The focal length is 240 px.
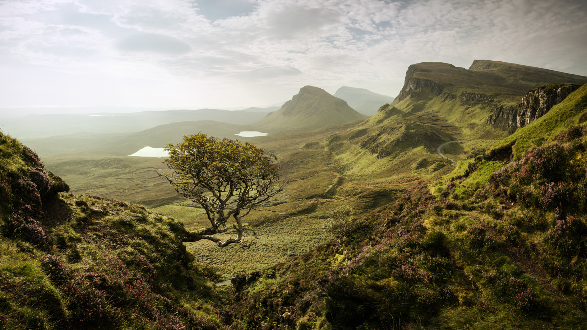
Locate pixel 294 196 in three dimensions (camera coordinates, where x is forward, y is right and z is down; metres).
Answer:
(71.65, 0.24, 9.52)

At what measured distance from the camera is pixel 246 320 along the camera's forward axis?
47.3ft

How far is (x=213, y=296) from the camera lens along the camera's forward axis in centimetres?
1543

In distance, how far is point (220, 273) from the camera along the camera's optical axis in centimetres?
2249

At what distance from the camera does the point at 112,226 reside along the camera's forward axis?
569 inches

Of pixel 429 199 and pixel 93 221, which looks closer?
pixel 93 221

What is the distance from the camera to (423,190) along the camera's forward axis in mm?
18701

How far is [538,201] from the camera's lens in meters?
10.4

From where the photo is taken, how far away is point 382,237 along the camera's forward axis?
15.5 meters

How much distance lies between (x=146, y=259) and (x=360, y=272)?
11.2 metres

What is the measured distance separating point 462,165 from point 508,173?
5711mm

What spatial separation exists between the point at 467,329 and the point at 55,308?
12065mm

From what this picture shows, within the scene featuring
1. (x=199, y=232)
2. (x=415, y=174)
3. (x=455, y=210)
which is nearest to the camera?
(x=455, y=210)

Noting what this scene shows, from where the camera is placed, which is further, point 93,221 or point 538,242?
point 93,221

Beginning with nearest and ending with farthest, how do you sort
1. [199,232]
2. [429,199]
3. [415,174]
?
[429,199]
[199,232]
[415,174]

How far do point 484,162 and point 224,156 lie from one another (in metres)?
18.3

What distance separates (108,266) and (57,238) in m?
2.49

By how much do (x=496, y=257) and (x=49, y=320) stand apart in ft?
48.5

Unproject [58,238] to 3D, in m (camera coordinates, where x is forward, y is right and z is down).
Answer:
(10.24, -9.94, 3.15)

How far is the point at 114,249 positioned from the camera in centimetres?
1231

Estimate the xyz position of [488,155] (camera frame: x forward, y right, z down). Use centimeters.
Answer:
(1603, 1306, -60)

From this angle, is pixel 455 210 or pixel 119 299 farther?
pixel 455 210

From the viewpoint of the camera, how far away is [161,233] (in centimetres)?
1661
